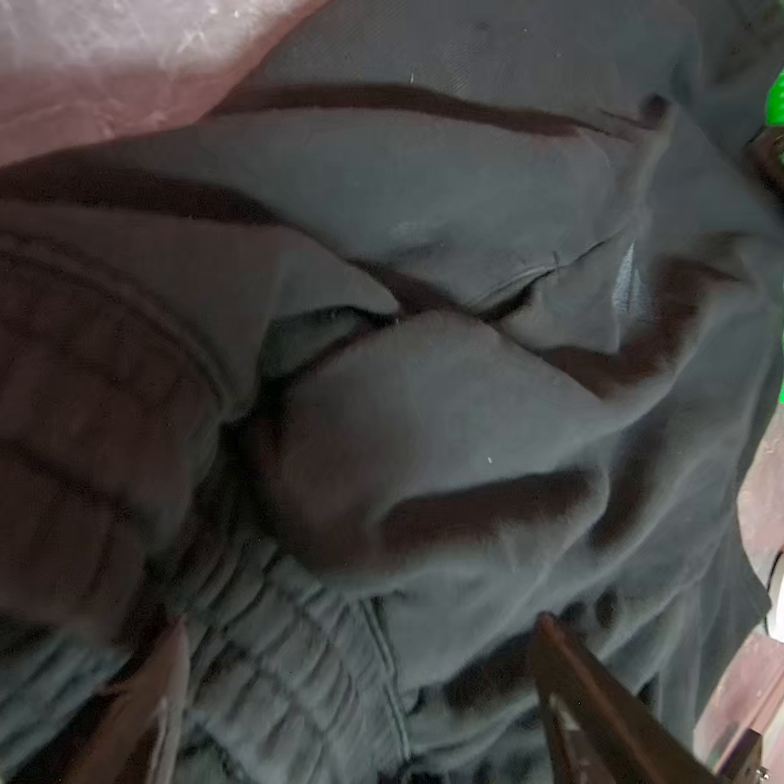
To bring the tool in line with the black cloth at (445, 265), nudge it right.
The along-axis distance from the fingertips to the black cloth at (445, 265) works out to 81 millimeters.
In the wrist camera image, the vertical offset of the black cloth at (445, 265) from the gripper's pointing line is 57 millimeters up.
